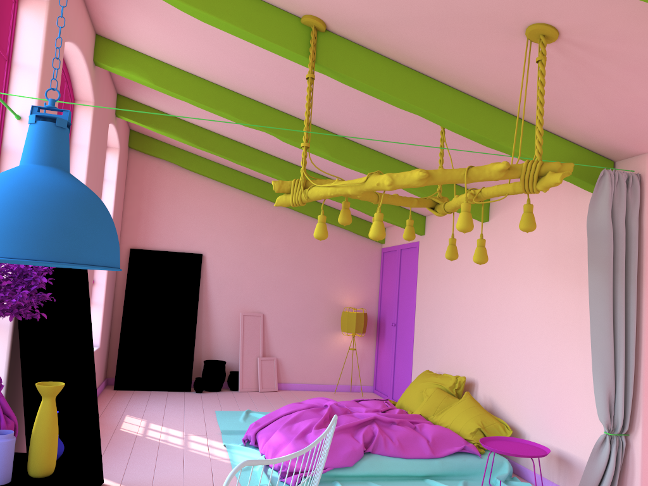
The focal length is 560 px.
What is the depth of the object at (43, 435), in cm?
240.5
